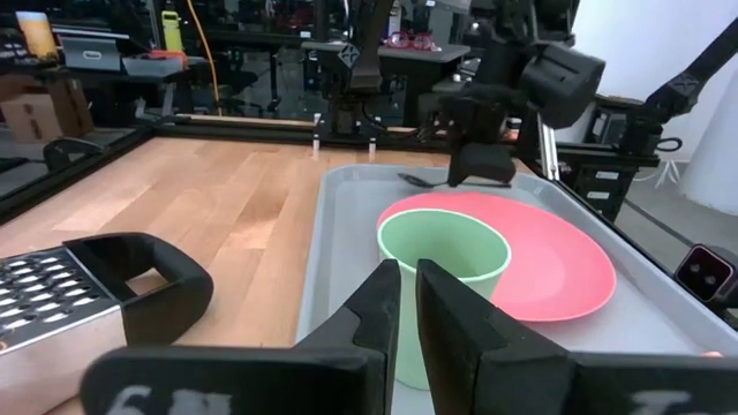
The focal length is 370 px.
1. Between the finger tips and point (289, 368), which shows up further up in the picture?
the finger tips
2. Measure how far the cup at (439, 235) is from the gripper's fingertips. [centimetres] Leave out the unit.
16.1
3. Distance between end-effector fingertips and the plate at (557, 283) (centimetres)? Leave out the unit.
34.0
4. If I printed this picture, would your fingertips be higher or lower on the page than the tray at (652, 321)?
higher
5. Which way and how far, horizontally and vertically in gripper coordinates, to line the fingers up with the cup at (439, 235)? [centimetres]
3.7 right, then 5.2 down
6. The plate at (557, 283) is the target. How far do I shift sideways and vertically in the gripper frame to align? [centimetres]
18.3 right, then 14.8 down
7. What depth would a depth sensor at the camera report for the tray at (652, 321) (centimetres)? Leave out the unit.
35.1
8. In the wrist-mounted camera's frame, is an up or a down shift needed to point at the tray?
down
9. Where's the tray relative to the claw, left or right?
right
